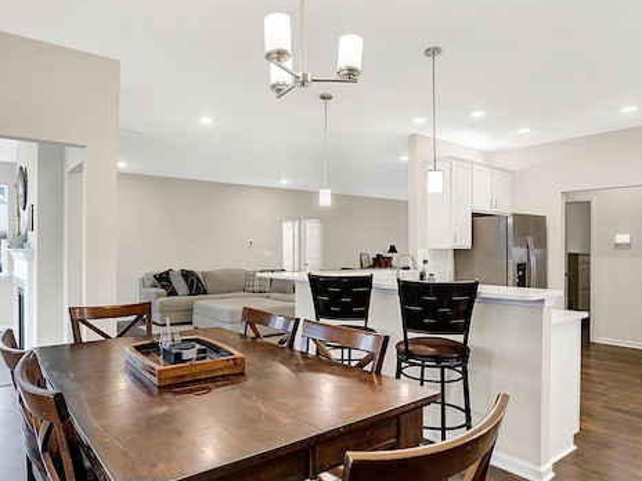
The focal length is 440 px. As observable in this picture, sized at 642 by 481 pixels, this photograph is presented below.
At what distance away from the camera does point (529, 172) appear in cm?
610

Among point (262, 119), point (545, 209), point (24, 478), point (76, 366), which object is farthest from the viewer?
point (545, 209)

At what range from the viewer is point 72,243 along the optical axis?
13.4 ft

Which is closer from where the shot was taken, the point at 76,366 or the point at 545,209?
the point at 76,366

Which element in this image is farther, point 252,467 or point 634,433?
point 634,433

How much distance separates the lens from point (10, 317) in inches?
264

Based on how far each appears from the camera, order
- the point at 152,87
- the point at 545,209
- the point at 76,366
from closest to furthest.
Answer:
the point at 76,366 < the point at 152,87 < the point at 545,209

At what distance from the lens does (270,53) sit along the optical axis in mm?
1830

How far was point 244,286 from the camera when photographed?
26.7ft

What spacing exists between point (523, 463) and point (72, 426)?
2501mm

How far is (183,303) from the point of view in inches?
276

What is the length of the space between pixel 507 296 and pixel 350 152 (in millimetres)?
4186

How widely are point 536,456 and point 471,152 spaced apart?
4440mm

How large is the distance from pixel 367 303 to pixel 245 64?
1.99 metres

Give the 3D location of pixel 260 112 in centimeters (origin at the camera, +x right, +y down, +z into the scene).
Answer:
(-63, -130, 451)

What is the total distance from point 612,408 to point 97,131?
4.59 metres

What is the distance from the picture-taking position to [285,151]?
6.28 meters

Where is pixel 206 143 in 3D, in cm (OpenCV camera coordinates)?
(-150, -127, 569)

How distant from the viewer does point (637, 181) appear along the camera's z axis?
5.21 m

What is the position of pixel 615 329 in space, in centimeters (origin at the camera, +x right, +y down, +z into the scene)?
(399, 123, 630)

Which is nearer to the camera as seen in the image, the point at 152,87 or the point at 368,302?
the point at 368,302

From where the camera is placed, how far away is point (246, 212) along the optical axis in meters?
9.21

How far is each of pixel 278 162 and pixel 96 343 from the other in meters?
5.23
